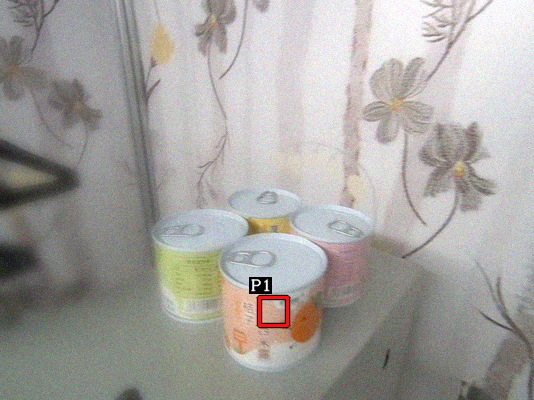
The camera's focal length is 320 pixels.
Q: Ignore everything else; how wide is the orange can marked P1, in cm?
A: Approx. 6.6 cm.
